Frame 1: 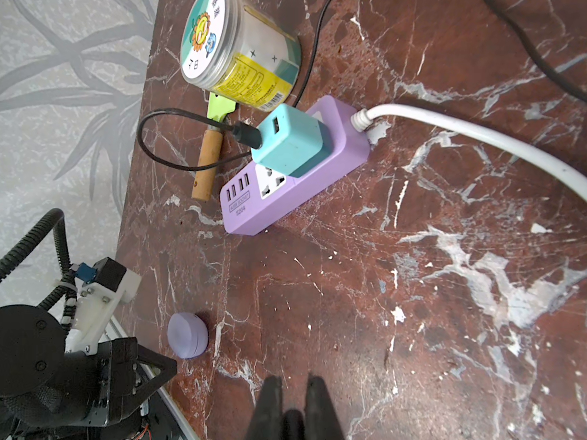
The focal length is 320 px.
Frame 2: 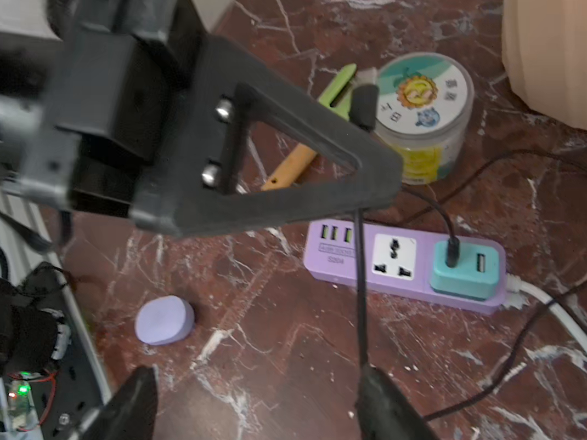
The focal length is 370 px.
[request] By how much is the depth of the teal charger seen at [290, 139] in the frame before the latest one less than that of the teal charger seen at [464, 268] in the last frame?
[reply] 0.044 meters
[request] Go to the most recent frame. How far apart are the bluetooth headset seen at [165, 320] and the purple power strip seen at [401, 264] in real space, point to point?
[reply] 0.234 meters
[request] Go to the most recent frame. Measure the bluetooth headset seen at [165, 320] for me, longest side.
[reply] 0.065 meters
